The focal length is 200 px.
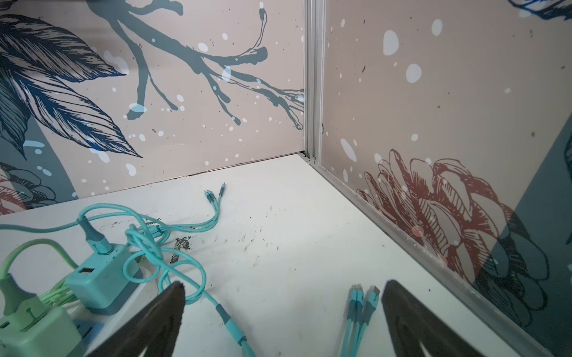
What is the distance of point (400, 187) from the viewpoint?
341 millimetres

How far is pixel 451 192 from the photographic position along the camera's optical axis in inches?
10.46

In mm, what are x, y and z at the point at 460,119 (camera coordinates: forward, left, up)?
(239, -209, 63)

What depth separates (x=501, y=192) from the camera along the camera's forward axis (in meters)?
0.218

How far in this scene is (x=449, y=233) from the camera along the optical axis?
11.06 inches

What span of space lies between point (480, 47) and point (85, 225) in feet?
1.339

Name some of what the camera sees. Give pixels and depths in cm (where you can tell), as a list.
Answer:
- green cube (35, 328)
- teal cube (99, 284): 17.0 cm

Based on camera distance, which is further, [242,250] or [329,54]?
[329,54]

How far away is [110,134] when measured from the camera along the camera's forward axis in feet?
1.410

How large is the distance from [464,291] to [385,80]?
29.4 centimetres

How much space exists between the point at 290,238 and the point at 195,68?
393mm

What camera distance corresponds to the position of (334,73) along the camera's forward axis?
1.457 feet

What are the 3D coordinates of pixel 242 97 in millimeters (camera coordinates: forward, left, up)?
(492, 104, 178)

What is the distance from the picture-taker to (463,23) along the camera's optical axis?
0.710ft

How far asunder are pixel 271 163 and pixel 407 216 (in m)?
0.308

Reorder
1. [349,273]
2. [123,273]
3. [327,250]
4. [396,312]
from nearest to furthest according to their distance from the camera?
[396,312]
[123,273]
[349,273]
[327,250]

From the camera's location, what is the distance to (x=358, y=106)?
0.394m

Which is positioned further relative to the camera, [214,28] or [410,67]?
[214,28]
